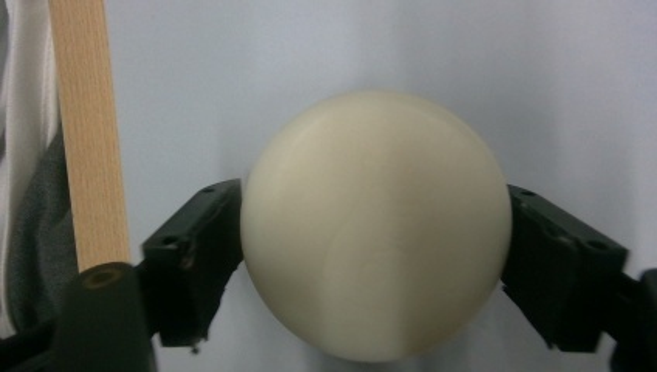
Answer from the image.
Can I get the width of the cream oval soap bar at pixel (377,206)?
roughly 5.6 cm
